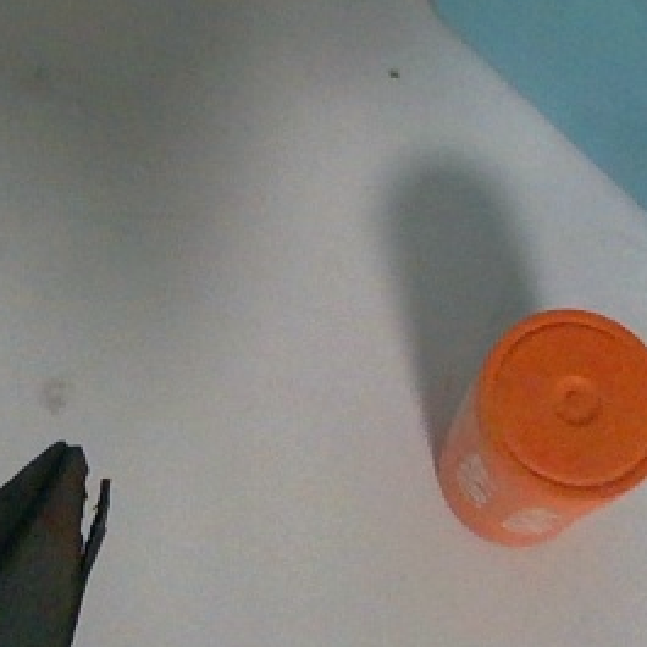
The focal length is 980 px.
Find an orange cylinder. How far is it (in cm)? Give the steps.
Position in the image: (560, 430)
Endpoints: (484, 365), (616, 496)
Size in pixels = sqrt((616 - 484)^2 + (496 - 365)^2) = 186 px
Physical size ≈ 4.1 cm
Distance = focal length * physical size / size in pixels = 980 * 4.1 / 186 = 21.6 cm
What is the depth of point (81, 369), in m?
0.30
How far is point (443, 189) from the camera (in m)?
0.33
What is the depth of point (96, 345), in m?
0.30
